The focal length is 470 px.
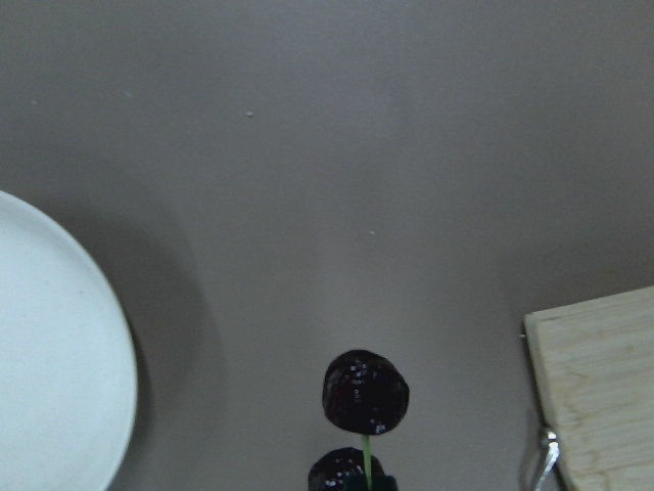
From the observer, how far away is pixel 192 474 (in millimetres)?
267

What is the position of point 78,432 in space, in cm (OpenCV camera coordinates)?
(-13.9, 10.5, 26.2)

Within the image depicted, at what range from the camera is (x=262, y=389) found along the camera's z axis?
0.871ft

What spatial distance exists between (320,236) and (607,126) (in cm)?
16.9

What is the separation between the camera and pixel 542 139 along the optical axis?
259 mm

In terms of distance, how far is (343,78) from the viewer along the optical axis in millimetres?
260

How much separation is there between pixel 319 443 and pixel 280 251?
0.110 metres

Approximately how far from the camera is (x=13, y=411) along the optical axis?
10.35 inches

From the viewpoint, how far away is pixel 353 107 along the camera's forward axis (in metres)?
0.260

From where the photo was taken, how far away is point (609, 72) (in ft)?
0.845

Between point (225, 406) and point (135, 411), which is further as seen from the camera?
point (225, 406)

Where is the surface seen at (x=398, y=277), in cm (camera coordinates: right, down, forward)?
(3.9, 1.9, 26.3)

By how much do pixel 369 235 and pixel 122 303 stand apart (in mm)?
143

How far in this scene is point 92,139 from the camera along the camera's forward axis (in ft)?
0.865

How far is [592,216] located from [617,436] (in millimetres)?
117

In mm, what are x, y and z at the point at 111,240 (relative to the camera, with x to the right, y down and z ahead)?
(-121, -2, 264)

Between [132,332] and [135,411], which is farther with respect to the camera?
[132,332]

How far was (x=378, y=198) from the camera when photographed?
10.29 inches

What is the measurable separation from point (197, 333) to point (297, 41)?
0.562ft

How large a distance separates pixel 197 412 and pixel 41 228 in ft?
0.423
